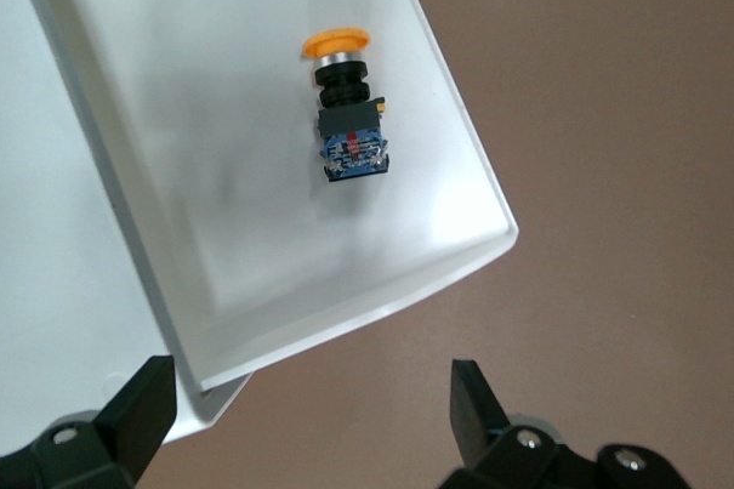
Q: Would tapping the drawer at pixel (104, 149) from the left move it closer to the middle of the image?
A: yes
Q: If you kept only the pixel columns with index above width / 2, would the part of the drawer at pixel (104, 149) still be visible?
A: no
